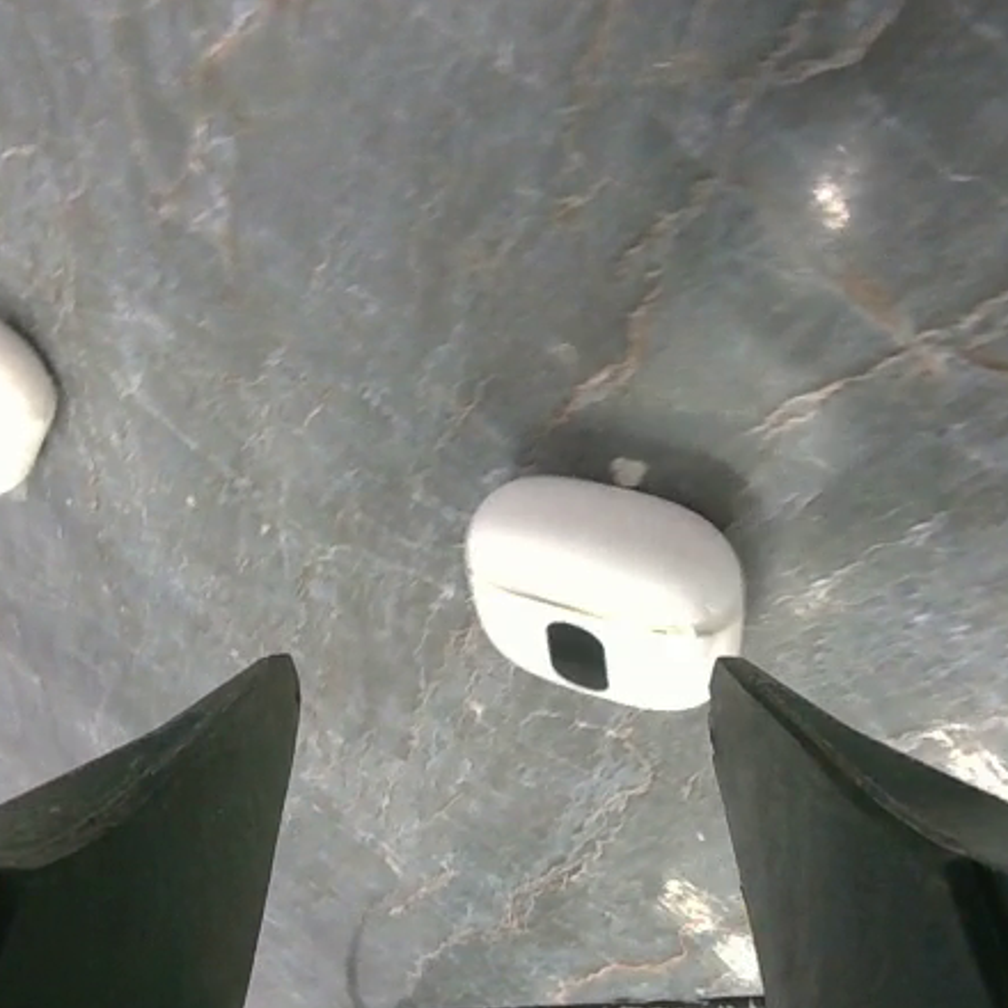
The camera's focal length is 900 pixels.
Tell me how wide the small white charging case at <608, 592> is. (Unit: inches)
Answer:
about 2.0 in
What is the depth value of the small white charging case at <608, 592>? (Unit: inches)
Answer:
about 6.1 in
